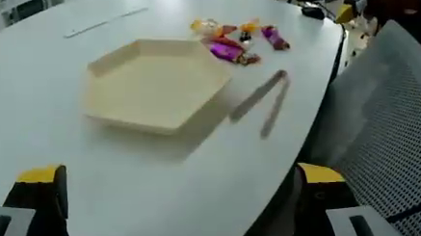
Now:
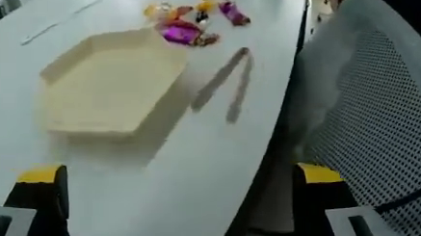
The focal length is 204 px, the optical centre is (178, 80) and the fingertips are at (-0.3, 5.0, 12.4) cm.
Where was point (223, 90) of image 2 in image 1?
[259, 106]
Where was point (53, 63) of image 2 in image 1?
[101, 58]
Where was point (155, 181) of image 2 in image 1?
[185, 180]
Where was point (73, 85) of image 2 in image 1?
[119, 82]
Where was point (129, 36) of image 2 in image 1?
[176, 45]
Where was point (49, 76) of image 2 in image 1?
[96, 70]
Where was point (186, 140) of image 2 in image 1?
[220, 147]
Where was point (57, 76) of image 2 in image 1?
[104, 71]
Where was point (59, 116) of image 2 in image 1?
[102, 107]
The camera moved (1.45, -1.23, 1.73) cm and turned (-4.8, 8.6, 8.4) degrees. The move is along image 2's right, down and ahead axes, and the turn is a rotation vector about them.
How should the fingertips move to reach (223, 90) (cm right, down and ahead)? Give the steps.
Same point in image 1: (259, 106)
Lens distortion: too large to triangulate
Depth ≈ 26.0 cm
Right of the camera = (x − centre x) × depth / focal length = (223 − 178) × 26.0 / 204 = 5.7 cm
Down from the camera = (y − centre y) × depth / focal length = (90 − 80) × 26.0 / 204 = 1.3 cm
Offset = (right, down, depth) − fingertips = (5.7, 1.3, 26.0) − (-0.3, 5.0, 12.4) = (6.0, -3.7, 13.6) cm
Between the fingers? no
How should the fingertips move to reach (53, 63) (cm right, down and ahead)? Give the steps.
Same point in image 1: (101, 58)
Lens distortion: too large to triangulate
Depth ≈ 27.6 cm
Right of the camera ≈ -19.6 cm
Down from the camera ≈ -2.7 cm
Offset = (right, down, depth) − fingertips = (-19.6, -2.7, 27.6) − (-0.3, 5.0, 12.4) = (-19.3, -7.7, 15.2) cm
Between the fingers? no
